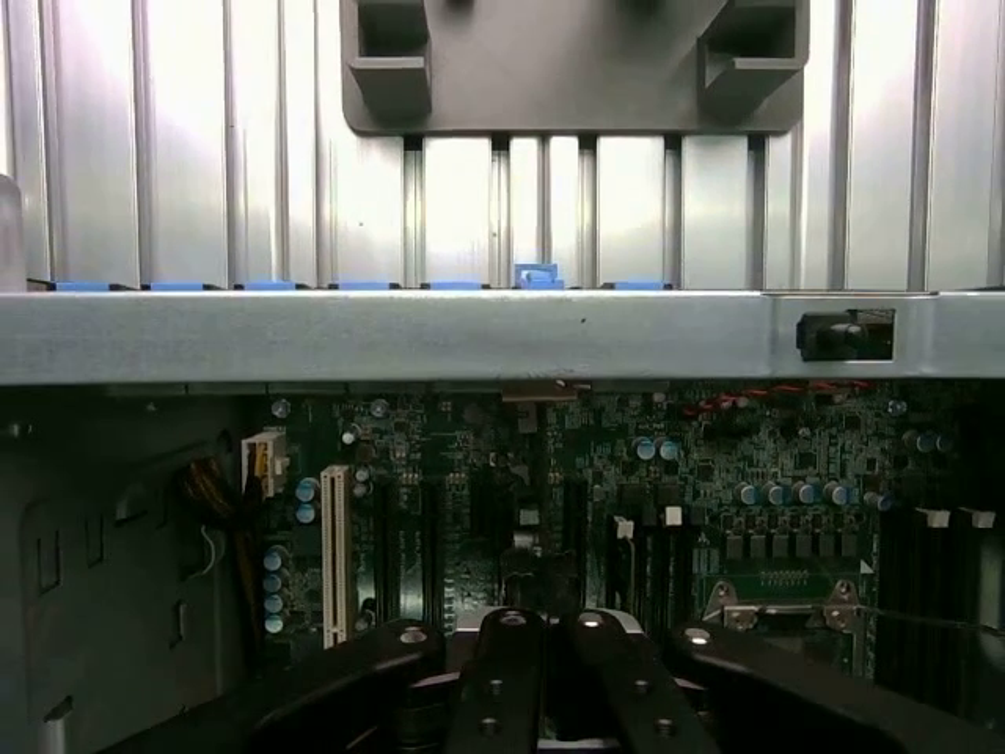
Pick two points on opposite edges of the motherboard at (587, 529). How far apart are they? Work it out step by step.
Real span ≈ 27.3 cm
Edges: (264, 529), (880, 529)
Span in the image = 880 − 264 = 616 px
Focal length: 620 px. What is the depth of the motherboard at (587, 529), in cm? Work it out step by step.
Distance from the camera = focal length × real span / span in the image = 620 × 27.3 / 616 = 27.5 cm
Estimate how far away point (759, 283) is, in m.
0.29
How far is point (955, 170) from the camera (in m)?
0.29
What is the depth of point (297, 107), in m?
0.28
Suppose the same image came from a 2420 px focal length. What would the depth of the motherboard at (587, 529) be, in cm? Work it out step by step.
Distance from the camera = focal length × real span / span in the image = 2420 × 27.3 / 616 = 107.2 cm
